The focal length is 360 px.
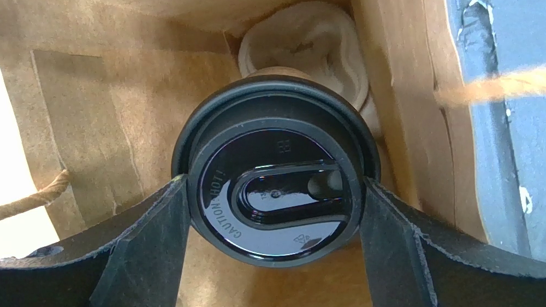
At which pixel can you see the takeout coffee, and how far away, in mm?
(276, 140), 131 mm

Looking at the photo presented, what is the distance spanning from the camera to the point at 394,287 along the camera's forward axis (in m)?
0.104

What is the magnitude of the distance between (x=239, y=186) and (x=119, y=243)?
0.059m

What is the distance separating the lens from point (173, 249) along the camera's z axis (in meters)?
0.121

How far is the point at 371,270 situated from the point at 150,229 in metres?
0.080

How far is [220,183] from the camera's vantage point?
0.447 feet

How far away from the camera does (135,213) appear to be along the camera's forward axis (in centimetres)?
10.3

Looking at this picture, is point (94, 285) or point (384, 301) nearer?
point (94, 285)

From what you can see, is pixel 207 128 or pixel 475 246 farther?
pixel 207 128

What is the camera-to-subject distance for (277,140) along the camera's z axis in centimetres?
13.1

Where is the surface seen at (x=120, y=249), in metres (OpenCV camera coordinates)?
(-0.035, 0.022, 0.081)

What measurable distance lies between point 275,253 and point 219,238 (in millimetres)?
24

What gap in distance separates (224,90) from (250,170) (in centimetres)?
3.2

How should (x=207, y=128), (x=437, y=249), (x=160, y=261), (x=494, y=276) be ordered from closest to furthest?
1. (x=494, y=276)
2. (x=437, y=249)
3. (x=160, y=261)
4. (x=207, y=128)

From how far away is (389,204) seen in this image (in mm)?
113

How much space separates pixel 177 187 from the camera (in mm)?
128

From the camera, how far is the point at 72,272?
0.205 ft

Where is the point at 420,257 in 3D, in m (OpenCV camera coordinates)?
(0.036, 0.025, 0.086)
